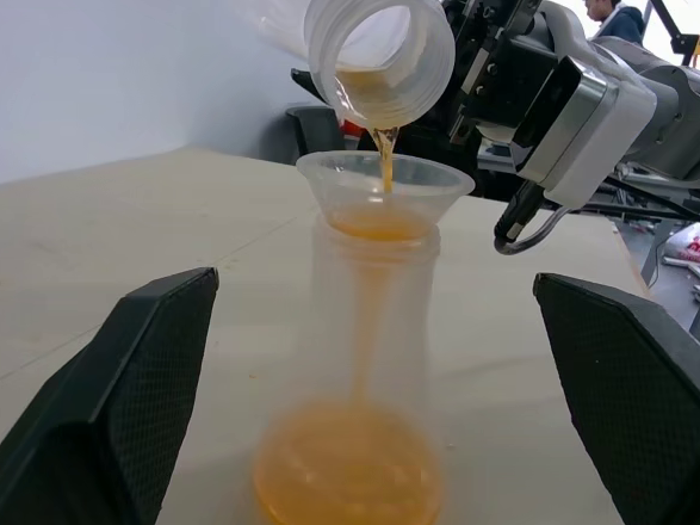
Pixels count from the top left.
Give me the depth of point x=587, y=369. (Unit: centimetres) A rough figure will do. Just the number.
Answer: 8
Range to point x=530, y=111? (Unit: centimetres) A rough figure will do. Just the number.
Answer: 18
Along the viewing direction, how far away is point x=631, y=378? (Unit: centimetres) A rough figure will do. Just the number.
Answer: 7
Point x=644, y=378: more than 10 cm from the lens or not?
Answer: no
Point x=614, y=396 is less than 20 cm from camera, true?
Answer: yes
